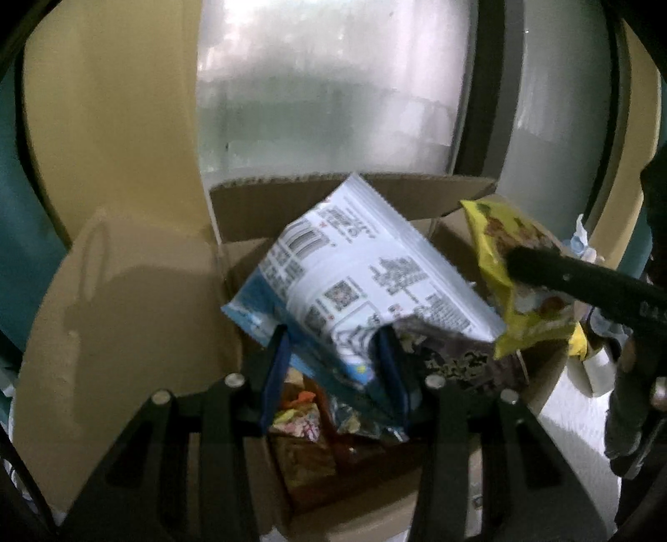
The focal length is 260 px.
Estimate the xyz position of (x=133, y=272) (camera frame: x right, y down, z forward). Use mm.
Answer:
(-121, 2, 124)

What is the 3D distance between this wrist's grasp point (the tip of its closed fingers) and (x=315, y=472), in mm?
110

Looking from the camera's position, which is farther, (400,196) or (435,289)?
(400,196)

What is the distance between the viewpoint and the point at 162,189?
0.510ft

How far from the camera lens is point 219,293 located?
0.184 m

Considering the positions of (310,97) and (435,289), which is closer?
(435,289)

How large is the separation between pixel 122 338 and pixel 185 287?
64 mm

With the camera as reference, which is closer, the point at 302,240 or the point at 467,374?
the point at 302,240

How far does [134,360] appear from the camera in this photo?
0.089 meters

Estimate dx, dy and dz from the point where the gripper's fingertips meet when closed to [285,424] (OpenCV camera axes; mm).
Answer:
(-32, 76, 28)

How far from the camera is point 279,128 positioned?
23.6 centimetres

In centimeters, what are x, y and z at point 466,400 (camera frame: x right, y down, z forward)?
(4.7, 4.4, 7.0)

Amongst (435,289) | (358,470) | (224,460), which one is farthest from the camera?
(358,470)

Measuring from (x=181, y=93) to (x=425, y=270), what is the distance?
17.7 cm

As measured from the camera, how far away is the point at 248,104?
0.678 feet

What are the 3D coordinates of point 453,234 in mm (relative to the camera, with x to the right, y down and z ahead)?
(155, -45, 292)

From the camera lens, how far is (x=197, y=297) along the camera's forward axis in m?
0.154

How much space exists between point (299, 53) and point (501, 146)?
295mm

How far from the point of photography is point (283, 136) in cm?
24.4

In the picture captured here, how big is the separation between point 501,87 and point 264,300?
37.8 cm

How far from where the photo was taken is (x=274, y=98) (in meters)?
0.212

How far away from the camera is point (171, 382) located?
96 mm

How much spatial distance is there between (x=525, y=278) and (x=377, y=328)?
9.4 centimetres

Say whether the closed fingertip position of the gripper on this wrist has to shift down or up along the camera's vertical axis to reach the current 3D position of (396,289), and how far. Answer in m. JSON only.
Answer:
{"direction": "up", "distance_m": 0.027}

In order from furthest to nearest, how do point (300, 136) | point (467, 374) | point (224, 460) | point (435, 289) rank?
point (300, 136) → point (467, 374) → point (435, 289) → point (224, 460)

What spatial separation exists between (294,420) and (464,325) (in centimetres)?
13.6

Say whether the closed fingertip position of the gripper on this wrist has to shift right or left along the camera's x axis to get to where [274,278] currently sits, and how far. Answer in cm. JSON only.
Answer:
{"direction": "left", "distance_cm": 2.4}
